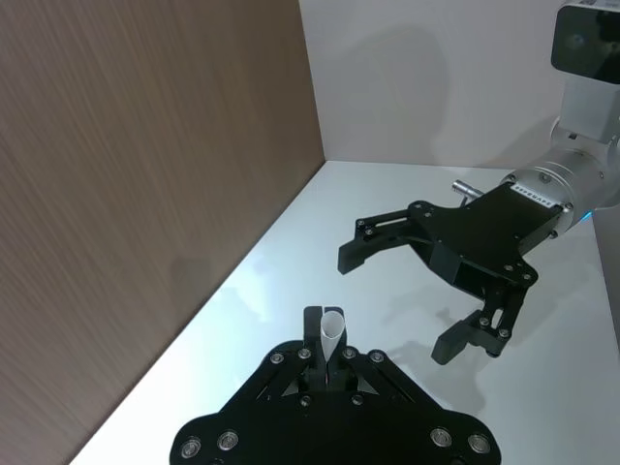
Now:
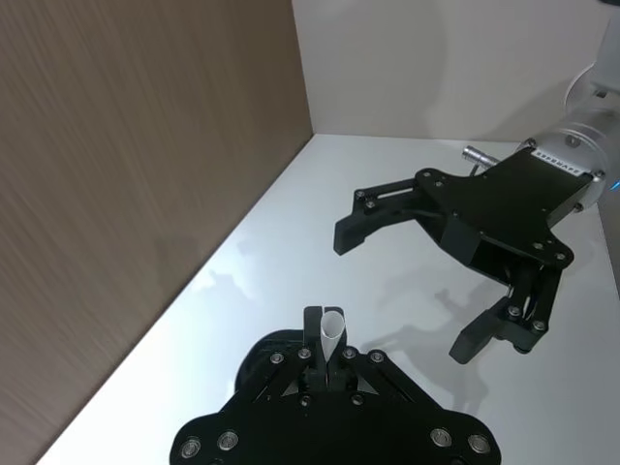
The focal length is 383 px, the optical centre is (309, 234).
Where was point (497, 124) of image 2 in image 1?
[498, 152]
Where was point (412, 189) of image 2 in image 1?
[406, 218]
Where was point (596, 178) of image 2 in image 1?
[566, 209]
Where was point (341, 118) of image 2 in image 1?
[351, 146]
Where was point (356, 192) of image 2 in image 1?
[358, 221]
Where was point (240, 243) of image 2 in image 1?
[255, 264]
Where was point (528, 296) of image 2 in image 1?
[498, 309]
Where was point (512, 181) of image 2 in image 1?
[489, 212]
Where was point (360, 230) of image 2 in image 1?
[361, 253]
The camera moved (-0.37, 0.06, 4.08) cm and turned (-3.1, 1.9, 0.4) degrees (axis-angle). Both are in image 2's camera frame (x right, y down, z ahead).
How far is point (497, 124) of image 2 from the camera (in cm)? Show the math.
Match in image 1: (498, 152)
Lens distortion: small
Corrected for the turn = (498, 152) rotated by (3.1, -1.9, -0.4) degrees = (484, 130)
Shift in x = 484 - 497 = -13 px
Pixels from centre = 484 - 309 = 175 px
Depth = (focal length * move right - pixels from centre * move ahead) / shift = (383 * (-0.37) - 175 * 4.08) / (-13) = (-141.71 - 714) / (-13) = -855.71 / (-13) = 65.8 cm
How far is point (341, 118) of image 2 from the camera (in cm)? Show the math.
Match in image 1: (351, 146)
Lens distortion: small
Corrected for the turn = (351, 146) rotated by (3.1, -1.9, -0.4) degrees = (338, 124)
Shift in y = 124 - 118 = 6 px, too small to triangulate
Depth by eye: about 78.5 cm
